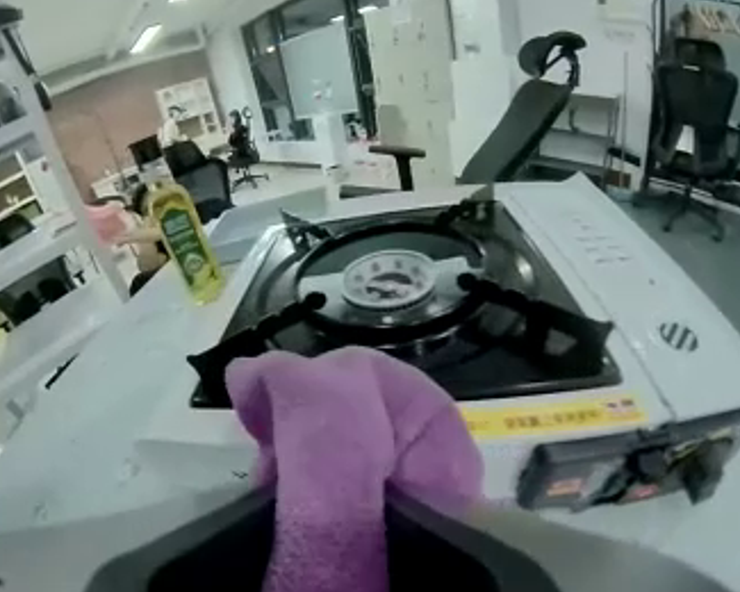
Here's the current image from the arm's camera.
[request] What depth would a depth sensor at the camera report for the cloth @ [342, 479]? Tell me briefly.
[reply] The cloth @ [342, 479] sits about 8.1 centimeters away.
[request] By what amount is pixel [379, 265] deeper than pixel [568, 342]? Tell me briefly.
[reply] The gap is 8.8 centimeters.
[request] Measure how far the cloth @ [342, 479] and pixel [613, 552] are from each other. Tell me briefly.
[reply] About 16.6 centimeters, straight-line.
